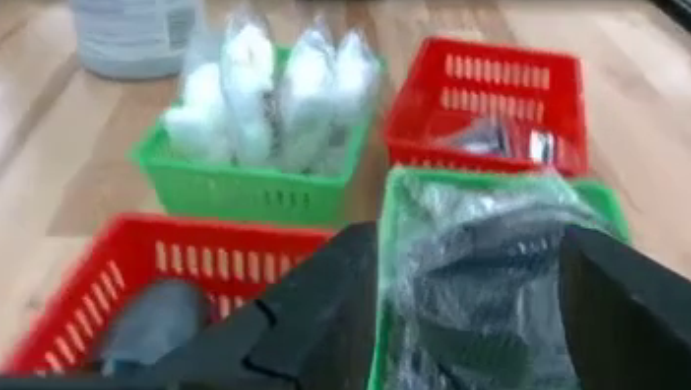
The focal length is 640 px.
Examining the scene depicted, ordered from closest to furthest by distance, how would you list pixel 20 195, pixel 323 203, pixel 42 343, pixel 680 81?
1. pixel 42 343
2. pixel 323 203
3. pixel 20 195
4. pixel 680 81

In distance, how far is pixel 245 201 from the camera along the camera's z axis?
33.7cm

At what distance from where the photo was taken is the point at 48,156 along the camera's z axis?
437mm

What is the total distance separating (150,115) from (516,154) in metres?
0.266

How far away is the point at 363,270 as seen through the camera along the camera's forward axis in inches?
3.53

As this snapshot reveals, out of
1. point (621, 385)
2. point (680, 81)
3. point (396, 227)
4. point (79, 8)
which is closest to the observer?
point (621, 385)

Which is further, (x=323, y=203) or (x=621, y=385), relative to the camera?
(x=323, y=203)

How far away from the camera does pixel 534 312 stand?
0.227m

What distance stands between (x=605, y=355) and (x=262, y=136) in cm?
28.8

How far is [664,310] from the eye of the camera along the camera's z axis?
0.071 meters

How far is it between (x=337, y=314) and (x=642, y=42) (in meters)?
0.628

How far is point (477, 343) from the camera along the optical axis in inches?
8.61

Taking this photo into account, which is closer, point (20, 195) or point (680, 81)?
point (20, 195)

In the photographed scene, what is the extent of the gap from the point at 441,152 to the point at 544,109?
156 mm

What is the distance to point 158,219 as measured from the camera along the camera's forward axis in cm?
29.3

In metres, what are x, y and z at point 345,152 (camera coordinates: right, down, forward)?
(0.001, -0.025, 0.369)

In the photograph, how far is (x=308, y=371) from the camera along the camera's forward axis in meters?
0.065

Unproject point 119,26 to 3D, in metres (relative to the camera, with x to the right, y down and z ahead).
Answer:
(-0.171, -0.129, 0.495)

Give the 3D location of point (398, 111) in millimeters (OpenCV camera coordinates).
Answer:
(32, -50, 376)

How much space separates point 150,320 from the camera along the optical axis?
0.872 ft

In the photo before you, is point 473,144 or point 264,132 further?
point 473,144

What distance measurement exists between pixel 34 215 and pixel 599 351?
370mm

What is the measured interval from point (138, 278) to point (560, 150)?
26.2 centimetres
